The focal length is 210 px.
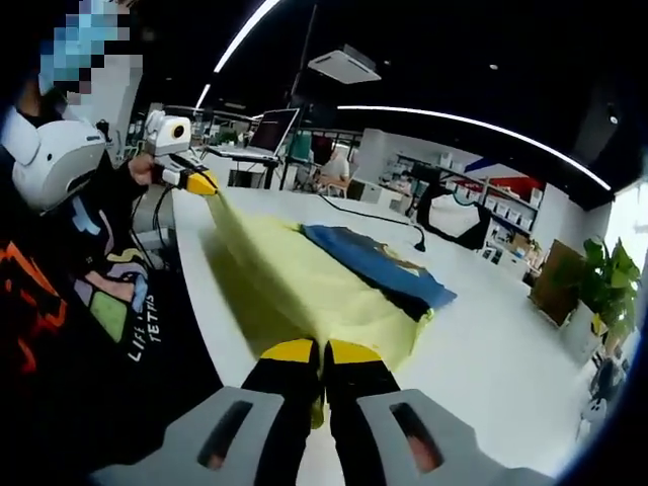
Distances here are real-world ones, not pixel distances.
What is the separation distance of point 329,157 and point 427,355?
8.161ft

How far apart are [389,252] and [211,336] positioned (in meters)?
0.403

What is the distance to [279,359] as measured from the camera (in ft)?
0.271

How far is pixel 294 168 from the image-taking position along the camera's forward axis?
7.824 feet

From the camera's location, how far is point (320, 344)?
108mm

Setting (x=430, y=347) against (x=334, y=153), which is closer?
(x=430, y=347)

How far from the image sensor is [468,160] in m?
4.237

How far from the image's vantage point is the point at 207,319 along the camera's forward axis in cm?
17.3

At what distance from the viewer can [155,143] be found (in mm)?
241

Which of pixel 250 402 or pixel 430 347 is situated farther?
pixel 430 347

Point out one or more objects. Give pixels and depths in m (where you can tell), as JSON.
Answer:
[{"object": "blue garment", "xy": [370, 261], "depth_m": 0.382}, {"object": "yellow cloth", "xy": [294, 275]}, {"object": "table", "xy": [486, 344], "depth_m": 0.231}, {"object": "laptop", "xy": [268, 137], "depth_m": 0.911}]

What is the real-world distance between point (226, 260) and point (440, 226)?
1156mm

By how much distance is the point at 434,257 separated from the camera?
0.584 meters

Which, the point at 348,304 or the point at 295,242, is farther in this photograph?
the point at 295,242

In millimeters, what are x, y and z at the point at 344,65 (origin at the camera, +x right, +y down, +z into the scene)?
(341, -2659, 2382)

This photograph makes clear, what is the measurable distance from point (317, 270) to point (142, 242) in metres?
0.392

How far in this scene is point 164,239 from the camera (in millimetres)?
386

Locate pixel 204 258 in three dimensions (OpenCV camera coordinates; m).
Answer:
(-0.162, 0.023, 0.261)
